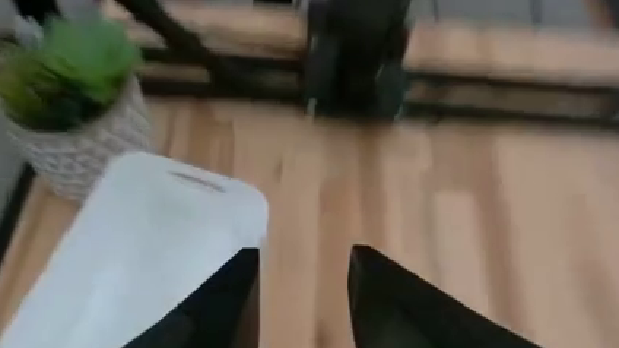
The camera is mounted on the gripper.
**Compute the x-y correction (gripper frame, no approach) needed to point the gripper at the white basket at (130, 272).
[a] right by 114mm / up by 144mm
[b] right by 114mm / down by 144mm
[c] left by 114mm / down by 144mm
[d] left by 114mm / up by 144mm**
[c]

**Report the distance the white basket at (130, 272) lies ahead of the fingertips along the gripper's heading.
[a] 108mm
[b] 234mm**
[b]

